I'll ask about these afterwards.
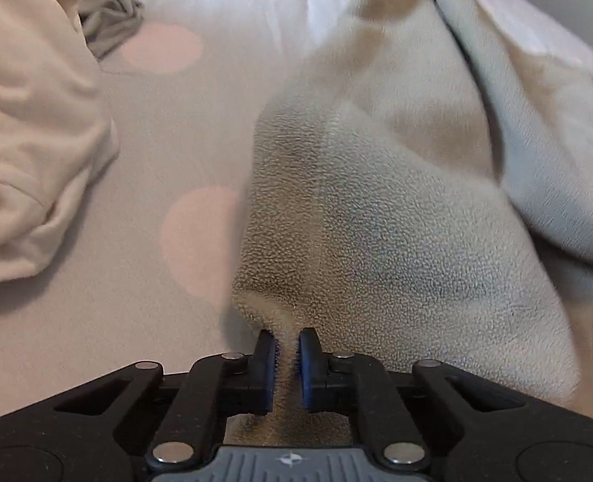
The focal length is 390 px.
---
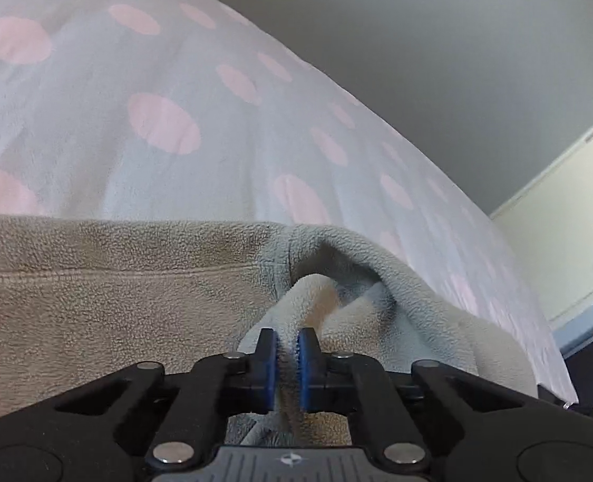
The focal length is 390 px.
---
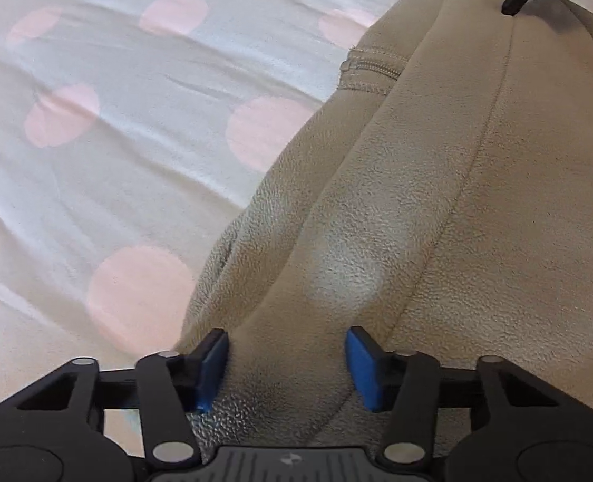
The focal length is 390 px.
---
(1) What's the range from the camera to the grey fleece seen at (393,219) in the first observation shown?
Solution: around 16 cm
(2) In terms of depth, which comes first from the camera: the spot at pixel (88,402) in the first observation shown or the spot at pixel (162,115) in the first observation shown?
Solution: the spot at pixel (88,402) in the first observation shown
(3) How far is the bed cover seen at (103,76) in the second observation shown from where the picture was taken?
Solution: around 25 cm
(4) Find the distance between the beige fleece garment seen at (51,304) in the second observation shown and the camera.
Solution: around 13 cm
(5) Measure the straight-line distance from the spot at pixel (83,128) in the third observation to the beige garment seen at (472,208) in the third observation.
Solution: around 27 cm
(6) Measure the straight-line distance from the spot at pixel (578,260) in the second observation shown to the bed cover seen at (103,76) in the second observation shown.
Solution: around 210 cm
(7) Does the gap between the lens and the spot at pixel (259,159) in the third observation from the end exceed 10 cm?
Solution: yes
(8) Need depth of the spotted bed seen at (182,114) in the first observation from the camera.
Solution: around 25 cm
